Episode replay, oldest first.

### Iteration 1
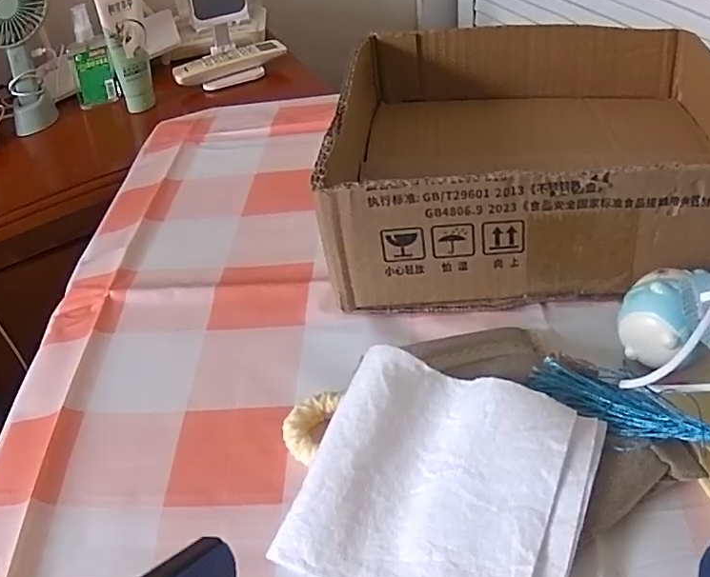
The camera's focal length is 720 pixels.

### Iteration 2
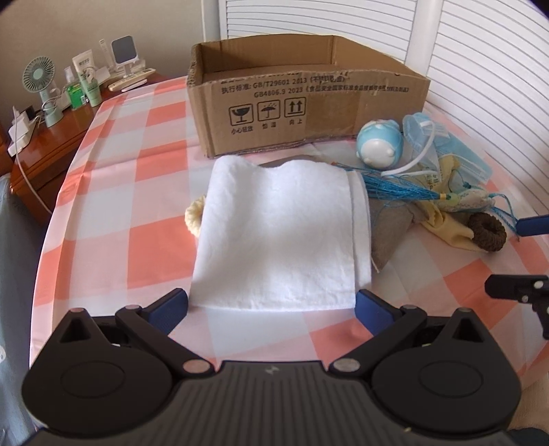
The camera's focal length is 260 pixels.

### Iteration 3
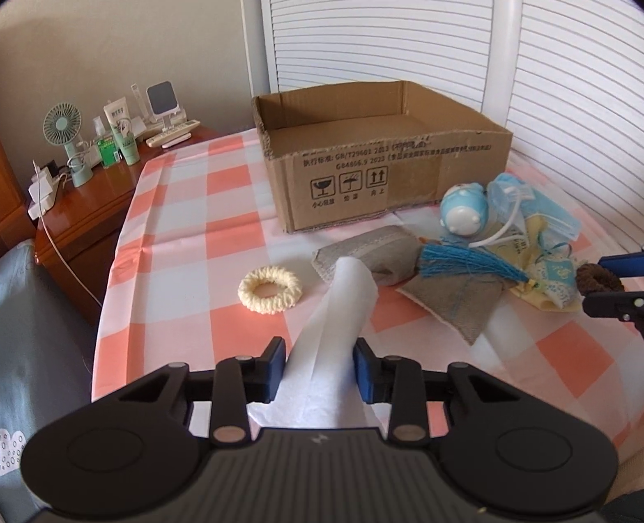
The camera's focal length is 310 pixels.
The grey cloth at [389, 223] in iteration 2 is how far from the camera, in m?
It's 0.166 m away.
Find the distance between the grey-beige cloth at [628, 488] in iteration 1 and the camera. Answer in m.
Its depth is about 0.251 m.
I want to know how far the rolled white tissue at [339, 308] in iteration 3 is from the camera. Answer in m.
Depth: 0.135 m.
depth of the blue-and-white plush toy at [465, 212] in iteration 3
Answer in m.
0.240 m from the camera.
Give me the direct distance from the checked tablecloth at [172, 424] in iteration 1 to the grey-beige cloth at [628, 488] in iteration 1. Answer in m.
roughly 0.212 m
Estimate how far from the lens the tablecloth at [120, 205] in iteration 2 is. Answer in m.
Depth: 0.200 m.
